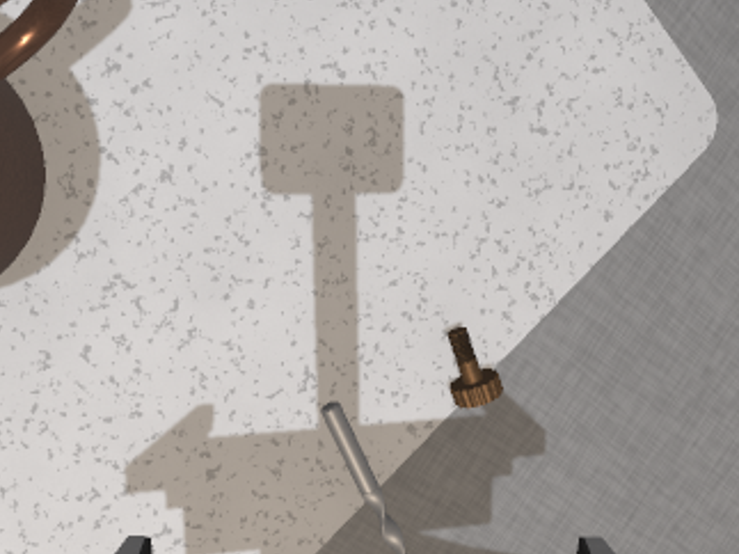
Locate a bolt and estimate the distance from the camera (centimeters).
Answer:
(470, 376), 27.9 centimeters

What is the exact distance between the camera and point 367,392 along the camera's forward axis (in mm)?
283

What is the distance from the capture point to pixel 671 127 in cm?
30.6

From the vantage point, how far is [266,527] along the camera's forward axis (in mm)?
277

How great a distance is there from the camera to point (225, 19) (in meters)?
0.256

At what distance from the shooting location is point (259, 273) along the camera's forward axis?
268mm

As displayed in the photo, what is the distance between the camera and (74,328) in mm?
252

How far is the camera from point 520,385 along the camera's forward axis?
30.0 centimetres
